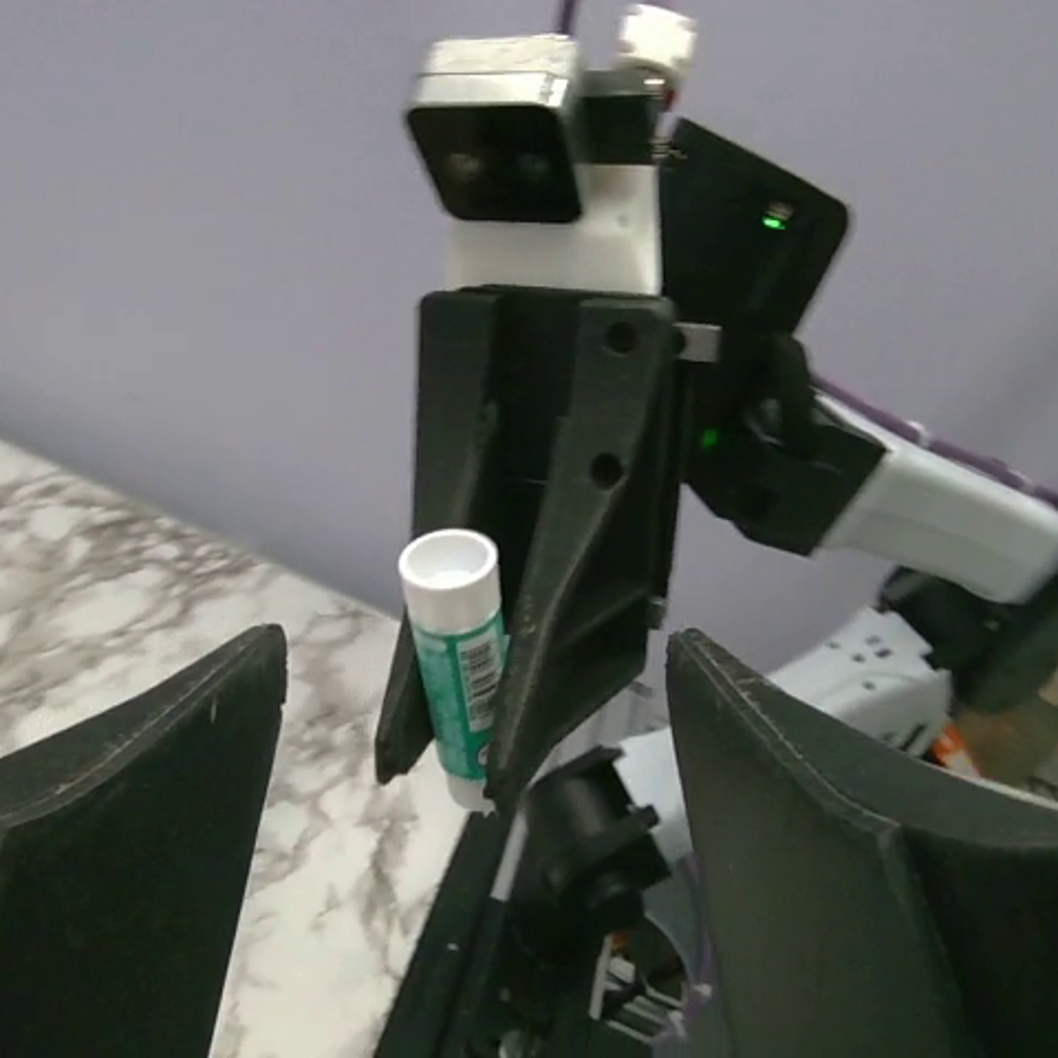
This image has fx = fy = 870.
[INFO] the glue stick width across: 17 mm.
